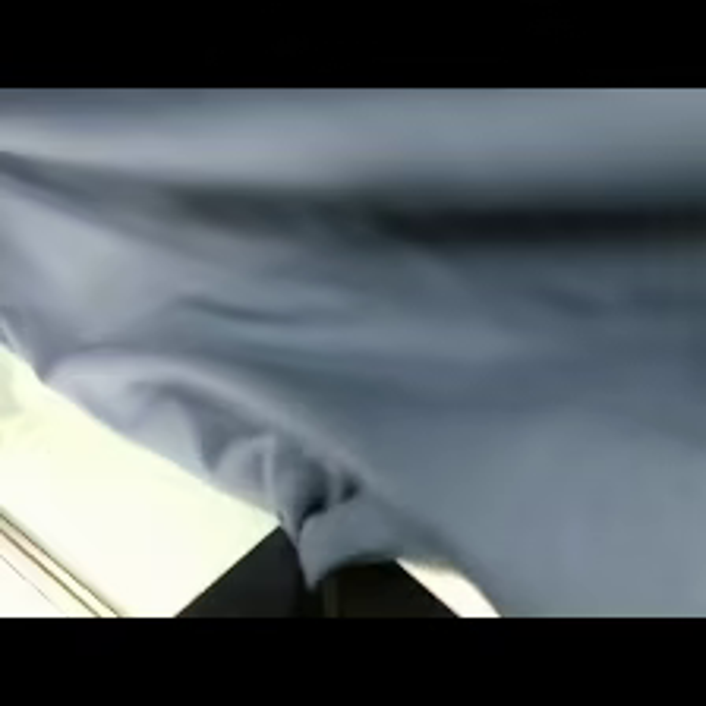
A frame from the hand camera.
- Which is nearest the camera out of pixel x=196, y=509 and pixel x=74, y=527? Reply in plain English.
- Pixel x=196, y=509 is the nearer one.
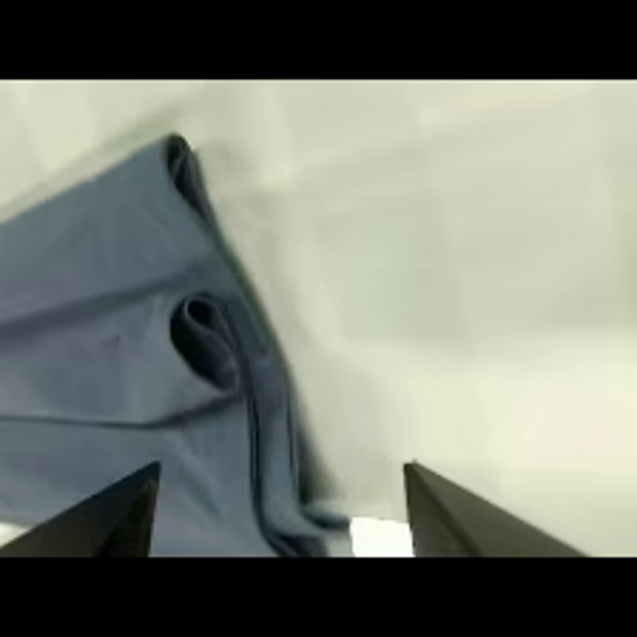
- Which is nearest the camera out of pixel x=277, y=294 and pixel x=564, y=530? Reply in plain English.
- Pixel x=564, y=530 is the nearer one.
